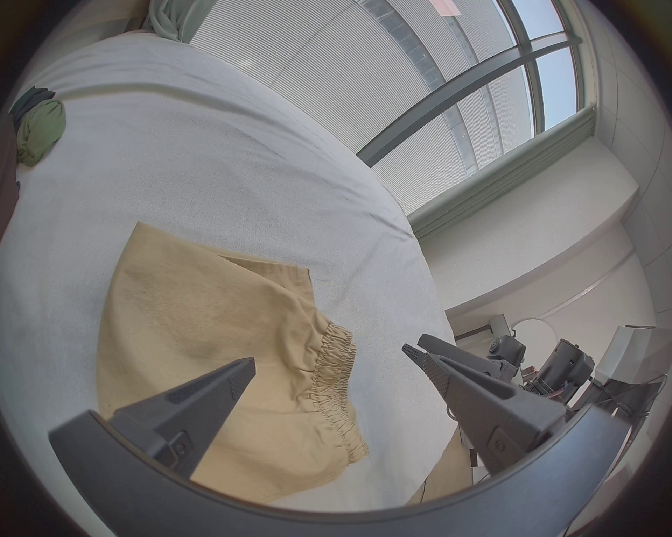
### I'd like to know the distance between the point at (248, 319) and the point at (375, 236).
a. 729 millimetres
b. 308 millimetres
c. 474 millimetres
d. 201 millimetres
c

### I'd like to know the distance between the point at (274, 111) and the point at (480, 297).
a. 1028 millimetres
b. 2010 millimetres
b

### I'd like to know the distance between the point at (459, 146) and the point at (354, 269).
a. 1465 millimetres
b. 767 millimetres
a

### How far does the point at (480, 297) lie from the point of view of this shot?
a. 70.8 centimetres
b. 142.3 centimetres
b

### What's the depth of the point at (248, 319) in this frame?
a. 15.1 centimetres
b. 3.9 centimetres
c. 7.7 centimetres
a

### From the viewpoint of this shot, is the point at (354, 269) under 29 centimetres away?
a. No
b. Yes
a

